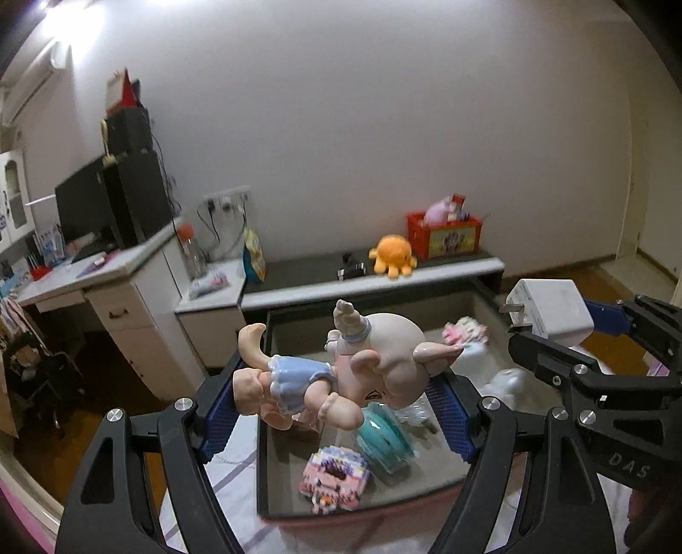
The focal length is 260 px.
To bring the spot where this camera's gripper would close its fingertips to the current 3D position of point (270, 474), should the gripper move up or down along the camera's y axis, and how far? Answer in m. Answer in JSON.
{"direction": "down", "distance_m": 0.118}

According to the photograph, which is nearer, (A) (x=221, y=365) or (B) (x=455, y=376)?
(B) (x=455, y=376)

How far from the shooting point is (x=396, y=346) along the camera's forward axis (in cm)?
8.7

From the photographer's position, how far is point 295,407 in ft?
0.270

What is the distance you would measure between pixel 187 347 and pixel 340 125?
1185 mm

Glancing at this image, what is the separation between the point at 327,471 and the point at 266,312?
2.871 feet

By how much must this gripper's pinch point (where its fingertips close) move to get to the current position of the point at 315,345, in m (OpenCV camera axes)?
(-0.024, 0.048, 0.195)

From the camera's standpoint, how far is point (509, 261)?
4.860 ft

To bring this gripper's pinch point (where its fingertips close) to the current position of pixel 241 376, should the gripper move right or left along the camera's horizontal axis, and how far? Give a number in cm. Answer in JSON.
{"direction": "left", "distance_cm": 3.3}

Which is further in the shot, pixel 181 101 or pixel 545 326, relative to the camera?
pixel 181 101

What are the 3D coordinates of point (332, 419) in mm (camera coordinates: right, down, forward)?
(-1, 44, 74)

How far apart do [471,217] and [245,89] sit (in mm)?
1223

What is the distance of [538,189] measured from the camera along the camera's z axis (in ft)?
4.081

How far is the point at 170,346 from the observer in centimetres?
87.0

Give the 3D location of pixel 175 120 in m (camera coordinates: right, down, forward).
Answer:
(-0.734, -0.739, 0.885)

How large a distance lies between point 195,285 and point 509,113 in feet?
6.059

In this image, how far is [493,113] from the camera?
100.7 cm

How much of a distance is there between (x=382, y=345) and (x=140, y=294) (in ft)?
3.107

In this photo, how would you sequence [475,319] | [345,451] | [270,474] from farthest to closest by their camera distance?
[475,319], [345,451], [270,474]

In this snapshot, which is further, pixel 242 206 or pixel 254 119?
pixel 242 206

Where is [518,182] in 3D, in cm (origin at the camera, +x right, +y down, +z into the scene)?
(110.6, -59.0, 121.4)

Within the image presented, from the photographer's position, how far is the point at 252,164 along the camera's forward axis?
1061 millimetres

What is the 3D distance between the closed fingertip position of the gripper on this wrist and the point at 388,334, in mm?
48

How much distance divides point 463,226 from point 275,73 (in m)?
1.084

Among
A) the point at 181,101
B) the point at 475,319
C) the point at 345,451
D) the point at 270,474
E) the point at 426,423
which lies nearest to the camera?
the point at 270,474

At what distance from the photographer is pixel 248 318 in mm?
1014

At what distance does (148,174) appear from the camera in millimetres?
842
